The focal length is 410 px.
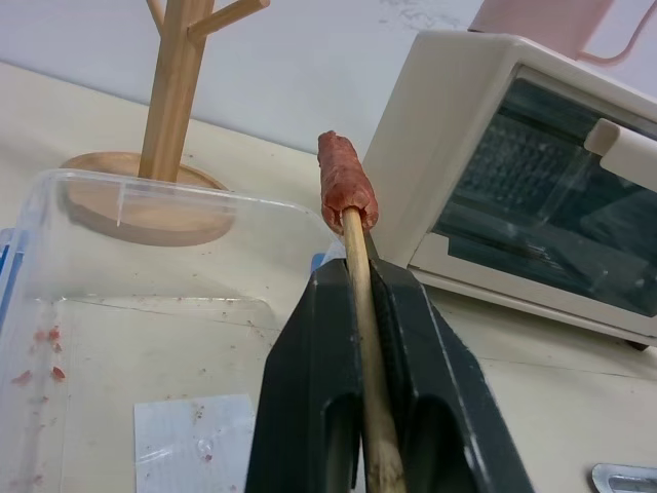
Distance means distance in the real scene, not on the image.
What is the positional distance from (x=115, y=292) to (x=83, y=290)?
0.016 meters

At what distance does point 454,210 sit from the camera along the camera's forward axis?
282 millimetres

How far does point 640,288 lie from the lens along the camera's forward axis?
0.331 m

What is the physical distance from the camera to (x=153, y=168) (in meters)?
0.303

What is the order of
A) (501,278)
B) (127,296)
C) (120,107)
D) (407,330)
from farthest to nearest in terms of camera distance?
(120,107) → (501,278) → (127,296) → (407,330)

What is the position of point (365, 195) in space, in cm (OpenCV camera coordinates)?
(1.2, -1.5, 11.4)

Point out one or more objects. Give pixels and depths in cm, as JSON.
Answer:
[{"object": "wooden skewer", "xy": [359, 278], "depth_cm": 8.5}]

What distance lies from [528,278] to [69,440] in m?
0.305

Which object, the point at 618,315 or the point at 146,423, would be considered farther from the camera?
the point at 618,315

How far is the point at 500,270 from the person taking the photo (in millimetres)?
307

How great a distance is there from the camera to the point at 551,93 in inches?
9.59

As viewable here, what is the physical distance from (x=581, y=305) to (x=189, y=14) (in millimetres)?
359

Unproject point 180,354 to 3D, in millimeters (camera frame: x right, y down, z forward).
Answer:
(-72, 53, 207)

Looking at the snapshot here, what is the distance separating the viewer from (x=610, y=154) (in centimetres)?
23.7

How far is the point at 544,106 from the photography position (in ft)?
0.814

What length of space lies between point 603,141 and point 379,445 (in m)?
0.258

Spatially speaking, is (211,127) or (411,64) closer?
(411,64)

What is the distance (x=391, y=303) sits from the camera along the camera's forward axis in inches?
2.84
